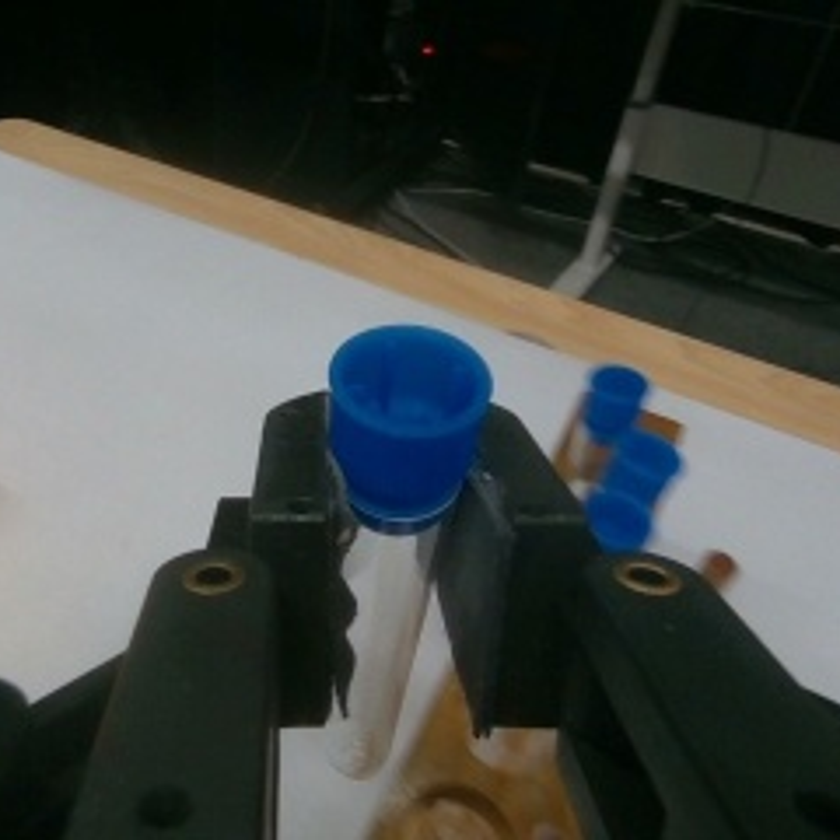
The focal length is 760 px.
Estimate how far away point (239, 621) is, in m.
0.065
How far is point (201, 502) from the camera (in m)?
0.335
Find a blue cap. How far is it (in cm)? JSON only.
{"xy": [411, 379], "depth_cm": 8.6}
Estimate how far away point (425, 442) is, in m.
0.078
